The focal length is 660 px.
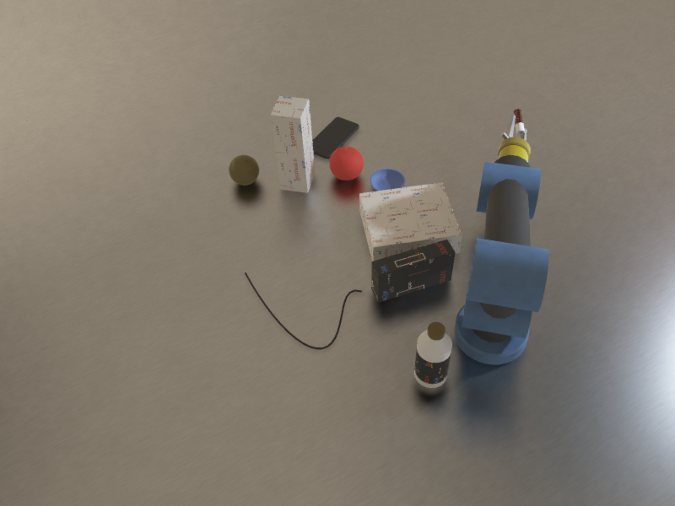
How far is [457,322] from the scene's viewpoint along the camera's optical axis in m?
1.294

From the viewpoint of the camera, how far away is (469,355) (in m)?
1.275

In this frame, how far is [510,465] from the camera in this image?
113.8cm

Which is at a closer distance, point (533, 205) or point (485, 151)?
point (533, 205)

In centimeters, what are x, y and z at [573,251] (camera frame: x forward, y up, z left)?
(144.8, 0.3, -51.4)

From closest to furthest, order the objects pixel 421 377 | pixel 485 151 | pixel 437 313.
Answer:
pixel 421 377, pixel 437 313, pixel 485 151

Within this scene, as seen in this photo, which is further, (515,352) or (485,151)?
(485,151)

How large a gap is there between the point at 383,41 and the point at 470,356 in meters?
1.137

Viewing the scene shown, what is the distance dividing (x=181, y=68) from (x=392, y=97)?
64.0cm

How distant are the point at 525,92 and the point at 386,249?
735mm

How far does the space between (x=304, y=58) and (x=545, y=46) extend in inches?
28.31

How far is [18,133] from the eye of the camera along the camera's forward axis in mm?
1796

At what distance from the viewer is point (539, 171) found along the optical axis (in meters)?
1.370

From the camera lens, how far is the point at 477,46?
1991mm

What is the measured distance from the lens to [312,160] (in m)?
1.599

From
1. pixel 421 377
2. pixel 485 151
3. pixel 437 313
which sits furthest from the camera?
pixel 485 151

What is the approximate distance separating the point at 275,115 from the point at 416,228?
392 mm

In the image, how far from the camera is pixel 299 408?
1223mm

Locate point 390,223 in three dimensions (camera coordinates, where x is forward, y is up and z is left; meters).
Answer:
(1.441, 0.063, -0.114)

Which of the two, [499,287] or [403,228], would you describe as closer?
[499,287]

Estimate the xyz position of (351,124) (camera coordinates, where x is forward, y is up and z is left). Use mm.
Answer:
(1756, 340, -37)

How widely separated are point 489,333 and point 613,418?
0.260 metres

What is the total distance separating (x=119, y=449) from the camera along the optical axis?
118.3 centimetres
